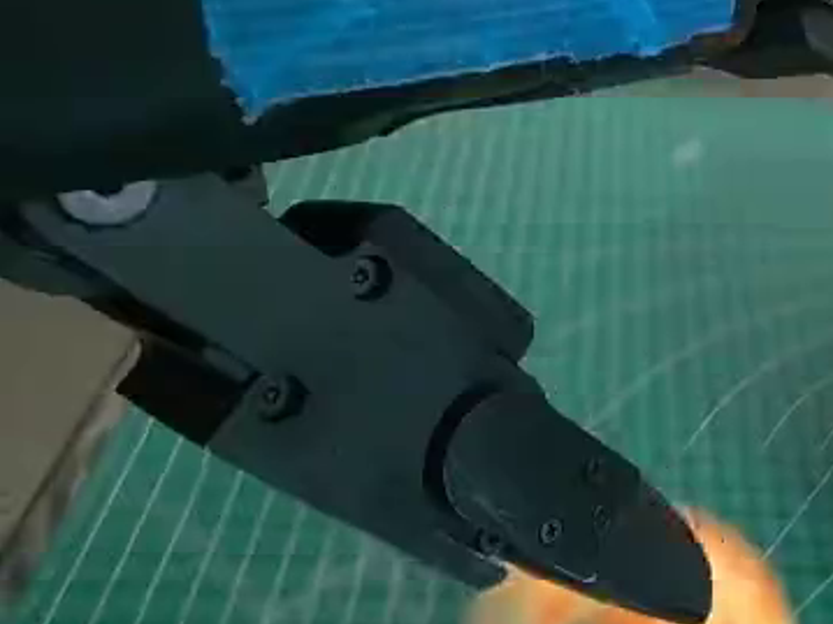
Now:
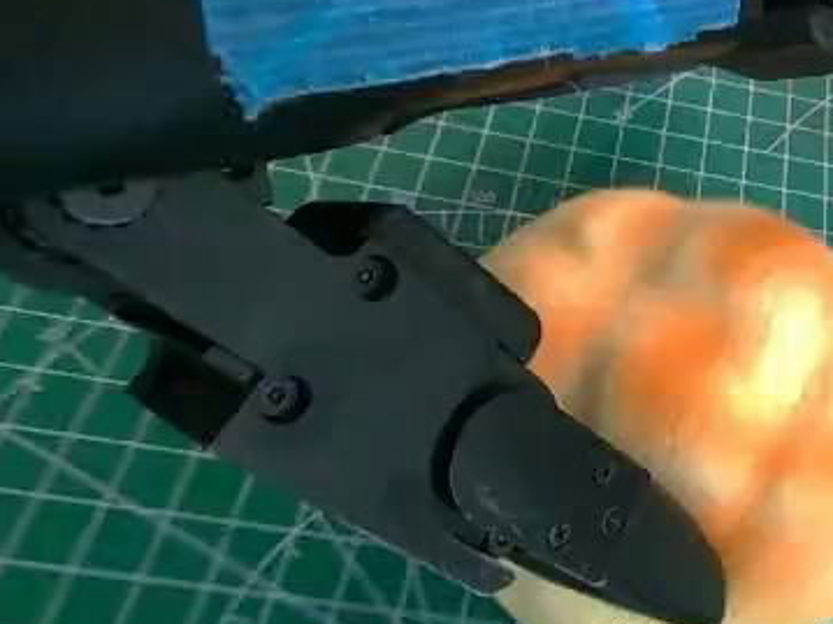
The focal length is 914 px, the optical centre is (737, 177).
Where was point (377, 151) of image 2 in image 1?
hidden
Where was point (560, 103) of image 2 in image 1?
hidden
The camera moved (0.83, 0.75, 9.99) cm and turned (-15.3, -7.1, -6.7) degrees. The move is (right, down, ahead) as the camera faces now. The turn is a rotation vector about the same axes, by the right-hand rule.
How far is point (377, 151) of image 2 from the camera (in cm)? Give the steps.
Match in image 1: hidden, so can't triangulate
Estimated depth ≈ 18.2 cm
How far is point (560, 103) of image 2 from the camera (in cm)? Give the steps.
Match in image 1: hidden, so can't triangulate
Estimated depth ≈ 20.0 cm
